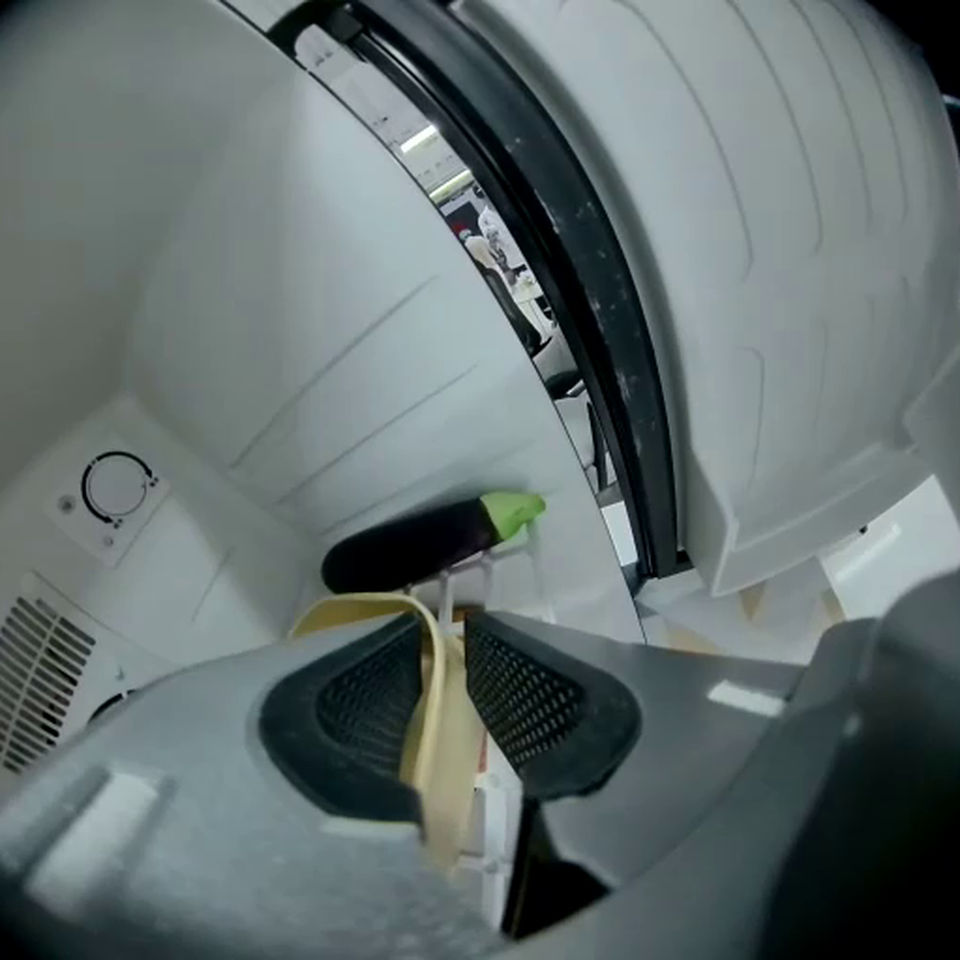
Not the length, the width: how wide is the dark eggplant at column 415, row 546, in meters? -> 0.038 m
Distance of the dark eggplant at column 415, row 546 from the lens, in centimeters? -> 16.7 cm
